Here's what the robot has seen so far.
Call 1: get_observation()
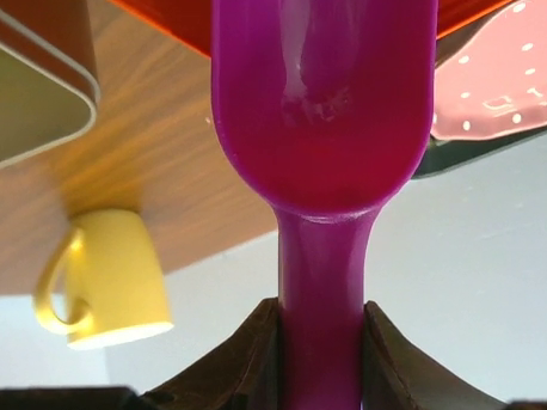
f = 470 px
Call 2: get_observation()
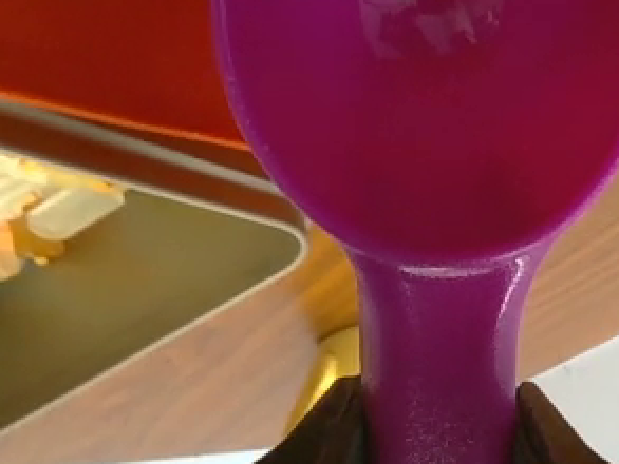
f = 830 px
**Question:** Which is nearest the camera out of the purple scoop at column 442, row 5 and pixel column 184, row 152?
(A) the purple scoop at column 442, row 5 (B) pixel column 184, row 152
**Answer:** (A) the purple scoop at column 442, row 5

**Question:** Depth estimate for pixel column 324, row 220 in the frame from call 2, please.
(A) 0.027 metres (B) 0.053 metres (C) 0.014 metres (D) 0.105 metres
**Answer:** (D) 0.105 metres

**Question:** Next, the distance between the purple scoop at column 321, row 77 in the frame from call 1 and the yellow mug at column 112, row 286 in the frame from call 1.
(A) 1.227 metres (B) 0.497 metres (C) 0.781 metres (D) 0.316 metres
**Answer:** (D) 0.316 metres

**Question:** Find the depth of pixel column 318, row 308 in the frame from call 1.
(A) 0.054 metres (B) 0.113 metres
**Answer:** (B) 0.113 metres

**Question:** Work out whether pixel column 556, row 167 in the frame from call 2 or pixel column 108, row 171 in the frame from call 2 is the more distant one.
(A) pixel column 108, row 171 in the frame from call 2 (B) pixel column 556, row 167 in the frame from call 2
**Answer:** (A) pixel column 108, row 171 in the frame from call 2

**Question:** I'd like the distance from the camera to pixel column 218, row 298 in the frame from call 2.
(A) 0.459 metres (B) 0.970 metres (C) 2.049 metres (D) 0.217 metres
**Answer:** (D) 0.217 metres

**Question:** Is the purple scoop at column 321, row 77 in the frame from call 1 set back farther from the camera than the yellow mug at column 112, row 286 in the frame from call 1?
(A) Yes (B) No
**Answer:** (B) No

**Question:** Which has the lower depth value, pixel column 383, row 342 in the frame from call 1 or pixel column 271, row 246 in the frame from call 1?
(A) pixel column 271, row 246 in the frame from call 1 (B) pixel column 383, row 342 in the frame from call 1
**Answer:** (B) pixel column 383, row 342 in the frame from call 1

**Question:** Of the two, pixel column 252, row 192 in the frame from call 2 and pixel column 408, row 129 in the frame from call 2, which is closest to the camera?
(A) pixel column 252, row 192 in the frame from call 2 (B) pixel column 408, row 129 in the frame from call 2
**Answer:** (B) pixel column 408, row 129 in the frame from call 2

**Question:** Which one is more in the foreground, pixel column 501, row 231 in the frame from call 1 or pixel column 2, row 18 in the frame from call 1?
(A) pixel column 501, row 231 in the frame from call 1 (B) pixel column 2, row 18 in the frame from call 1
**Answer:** (B) pixel column 2, row 18 in the frame from call 1

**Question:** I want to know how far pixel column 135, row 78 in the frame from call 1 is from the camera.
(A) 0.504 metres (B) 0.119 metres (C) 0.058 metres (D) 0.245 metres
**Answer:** (D) 0.245 metres

